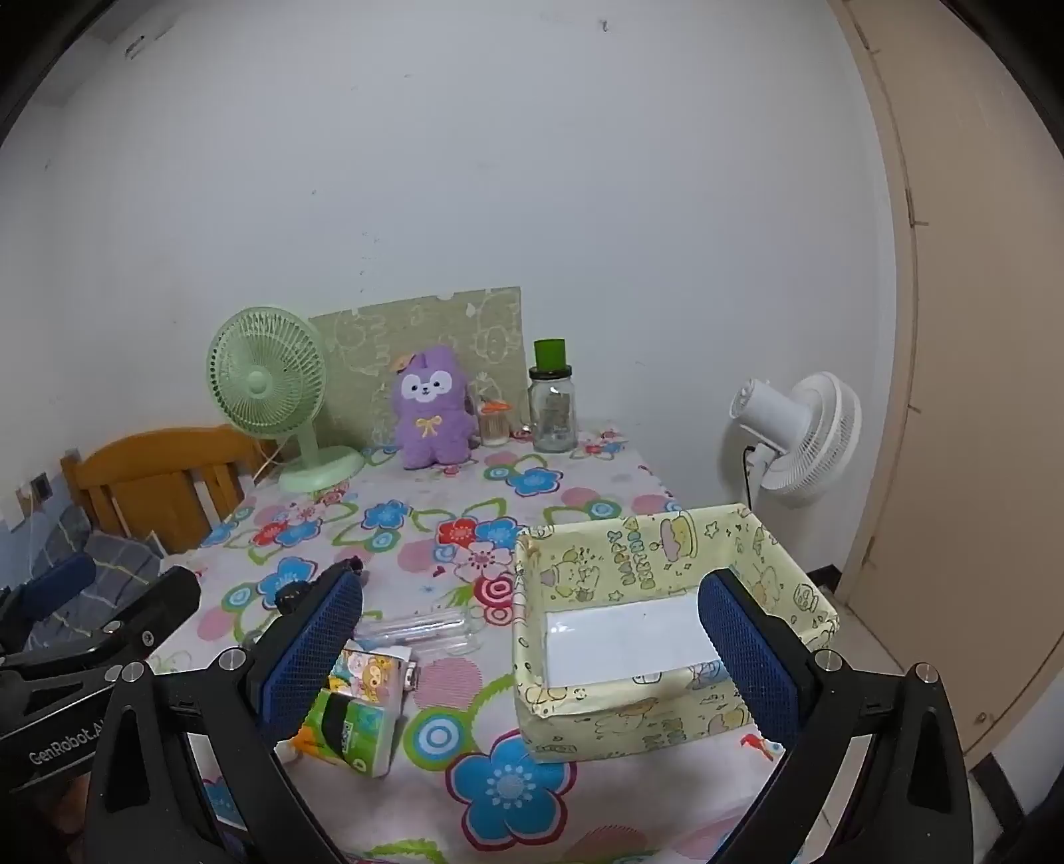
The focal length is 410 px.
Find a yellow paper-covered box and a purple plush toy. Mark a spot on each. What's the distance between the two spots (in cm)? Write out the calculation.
Yellow paper-covered box: pixel (607, 562), depth ≈ 32.2 cm
Purple plush toy: pixel (433, 427), depth ≈ 67.4 cm
Offset across the image ≈ 26.0 cm
Depth offset = 67.4 - 32.2 = 35.2 cm
Distance = √(offset across the image² + depth offset²) = √(26.0² + 35.2²) = 43.8 cm
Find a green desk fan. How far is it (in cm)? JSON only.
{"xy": [264, 358], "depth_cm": 50.9}
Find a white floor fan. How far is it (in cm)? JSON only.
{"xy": [806, 430], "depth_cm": 66.4}
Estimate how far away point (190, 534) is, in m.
0.807
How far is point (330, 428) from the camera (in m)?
0.791
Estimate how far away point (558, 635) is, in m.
0.320
